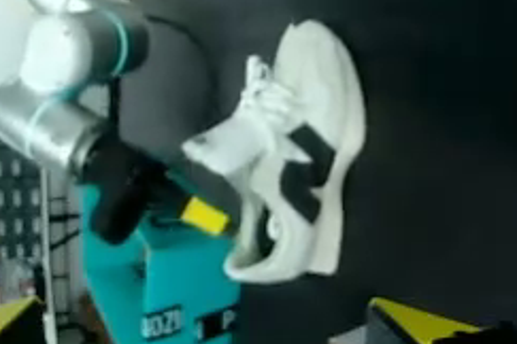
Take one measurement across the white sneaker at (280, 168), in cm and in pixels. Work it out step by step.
Actual span: about 23.0 cm
Edge pixels: (262, 61), (298, 275)
Apparent span = sqrt((298 - 262)^2 + (275 - 61)^2) = 217 px
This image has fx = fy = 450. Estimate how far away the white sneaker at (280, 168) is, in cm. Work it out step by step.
Depth = focal length * actual span / apparent span = 450 * 23.0 / 217 = 47.7 cm
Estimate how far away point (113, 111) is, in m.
3.476
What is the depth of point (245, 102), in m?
0.455
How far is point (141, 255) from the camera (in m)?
1.046
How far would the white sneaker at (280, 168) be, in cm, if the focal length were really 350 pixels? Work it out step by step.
Depth = focal length * actual span / apparent span = 350 * 23.0 / 217 = 37.1 cm
